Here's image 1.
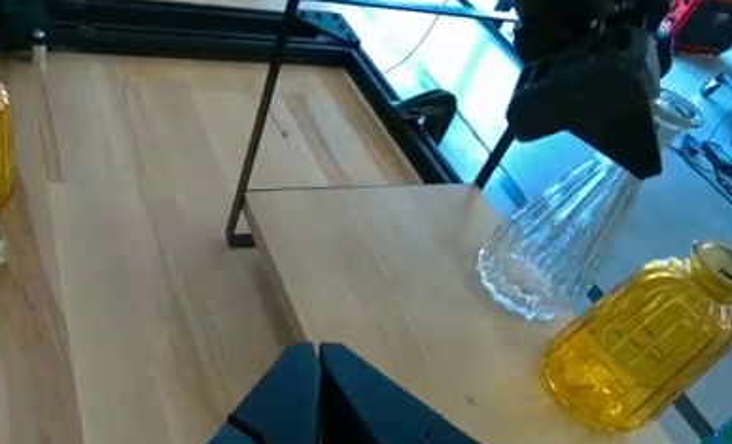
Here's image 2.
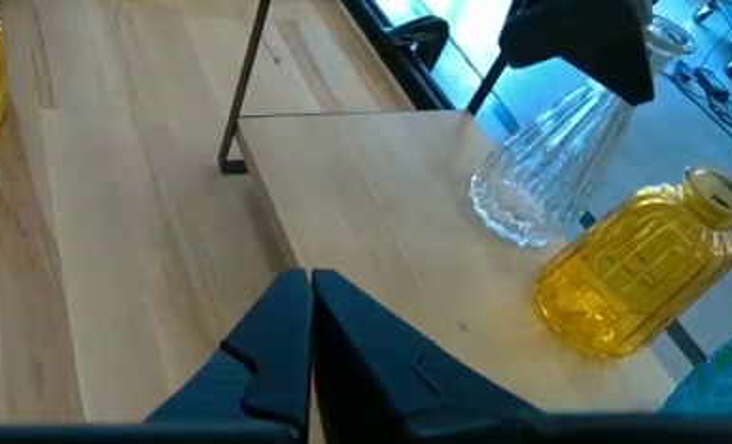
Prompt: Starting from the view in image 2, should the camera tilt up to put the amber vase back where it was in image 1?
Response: Yes.

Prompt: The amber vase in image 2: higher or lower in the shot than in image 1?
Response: Higher.

